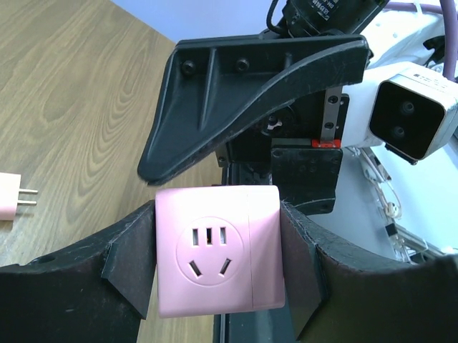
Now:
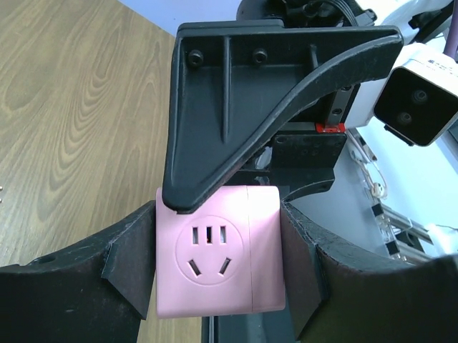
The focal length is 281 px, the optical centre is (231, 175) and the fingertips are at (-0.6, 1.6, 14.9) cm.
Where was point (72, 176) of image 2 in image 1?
[98, 184]
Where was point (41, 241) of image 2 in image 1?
[69, 242]
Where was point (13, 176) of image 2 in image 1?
[47, 181]
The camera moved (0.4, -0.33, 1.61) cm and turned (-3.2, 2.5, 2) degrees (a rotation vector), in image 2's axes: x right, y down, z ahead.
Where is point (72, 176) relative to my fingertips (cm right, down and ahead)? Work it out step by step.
Same point in image 1: (98, 184)
Lens distortion: small
Corrected for the turn = (98, 184) rotated by (3.2, -2.5, -2) degrees = (83, 173)
Disparity in x = 83 - 72 = 11 px
Pixels from centre = 83 - 231 = -148 px
Depth = (focal length · move right - pixels from centre · move ahead) / disparity = (281 · 0.4 - (-148) · 1.61) / 11 = (112.4 - (-238.28)) / 11 = 350.68 / 11 = 31.9 cm
Right of the camera = (x - centre x) · depth / focal length = (72 - 231) · 31.9 / 281 = -18.1 cm
Down from the camera = (y - centre y) · depth / focal length = (176 - 175) · 31.9 / 281 = 0.1 cm
From the fingertips = (right, down, depth) - fingertips = (-18.1, 0.1, 31.9) - (-0.6, 1.6, 14.9) = (-17.5, -1.5, 17.0) cm
Between the fingers? no
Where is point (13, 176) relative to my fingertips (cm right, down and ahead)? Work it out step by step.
Same point in image 1: (47, 181)
Lens distortion: small
Corrected for the turn = (47, 181) rotated by (3.2, -2.5, -2) degrees = (29, 172)
Disparity in x = 29 - 13 = 16 px
Pixels from centre = 29 - 231 = -202 px
Depth = (focal length · move right - pixels from centre · move ahead) / disparity = (281 · 0.4 - (-202) · 1.61) / 16 = (112.4 - (-325.22)) / 16 = 437.62 / 16 = 27.4 cm
Right of the camera ≈ -21.5 cm
Down from the camera ≈ 0.1 cm
From the fingertips = (right, down, depth) - fingertips = (-21.5, 0.1, 27.4) - (-0.6, 1.6, 14.9) = (-20.9, -1.5, 12.5) cm
Between the fingers? no
